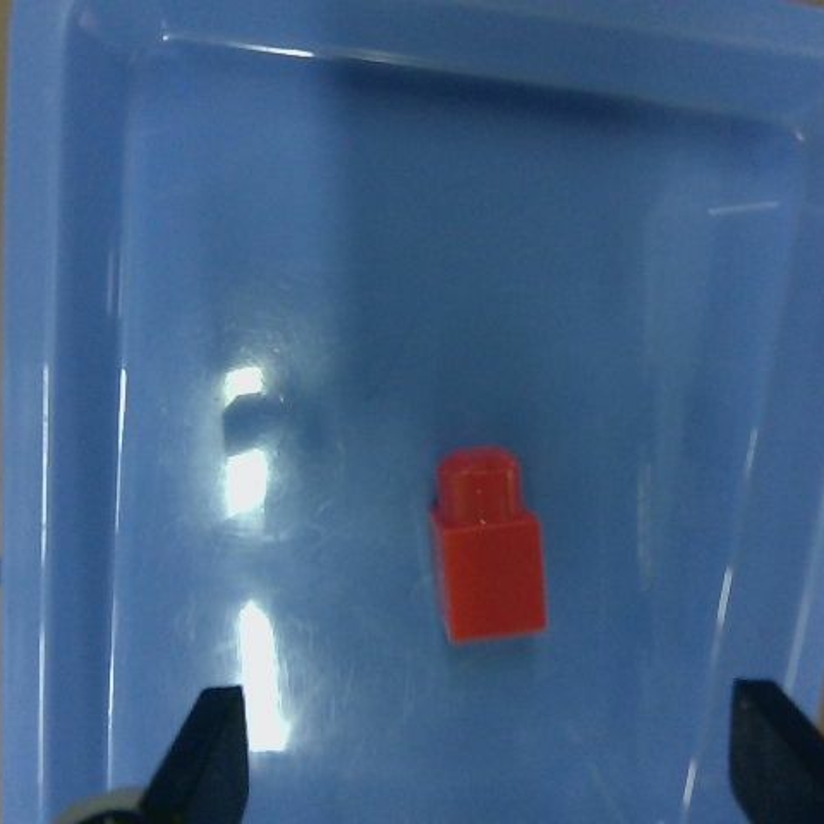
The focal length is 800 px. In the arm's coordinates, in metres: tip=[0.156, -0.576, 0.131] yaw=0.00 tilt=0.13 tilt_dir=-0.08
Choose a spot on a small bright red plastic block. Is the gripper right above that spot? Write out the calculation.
Small bright red plastic block: pixel (490, 569)
Spot straight below the gripper: (410, 529)
Offset right in the picture ≈ 0.021 m
Offset up in the picture ≈ -0.004 m
Picture right, in the arm's axes = (cos(yaw), sin(yaw)) = (cos(0.00), sin(0.00)) = (1.000, 0.000)
Picture up, in the arm's axes = (-sin(yaw), cos(yaw)) = (0.000, 1.000)
Move = offset right × picture right + offset up × picture up = 0.021 × (1.000, 0.000) + (-0.004) × (0.000, 1.000) = (0.021, -0.004) m
New position = tip + move = (0.156, -0.576) + (0.021, -0.004) = (0.177, -0.580) m
Distance to move = √(0.021² + (-0.004)²) = 0.021 m
Lined up (within 0.02 m)? 0.021 ≥ 0.02, so no
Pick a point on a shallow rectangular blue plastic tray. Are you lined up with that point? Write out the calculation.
Shallow rectangular blue plastic tray: pixel (297, 256)
Spot straight below the gripper: (410, 529)
Offset right in the picture ≈ -0.037 m
Offset up in the picture ≈ 0.098 m
Picture right, in the arm's axes = (cos(yaw), sin(yaw)) = (cos(0.00), sin(0.00)) = (1.000, 0.000)
Picture up, in the arm's axes = (-sin(yaw), cos(yaw)) = (0.000, 1.000)
Move = offset right × picture right + offset up × picture up = -0.037 × (1.000, 0.000) + 0.098 × (0.000, 1.000) = (-0.037, 0.098) m
New position = tip + move = (0.156, -0.576) + (-0.037, 0.098) = (0.119, -0.478) m
Distance to move = √((-0.037)² + 0.098²) = 0.105 m
Lined up (within 0.02 m)? 0.105 ≥ 0.02, so no
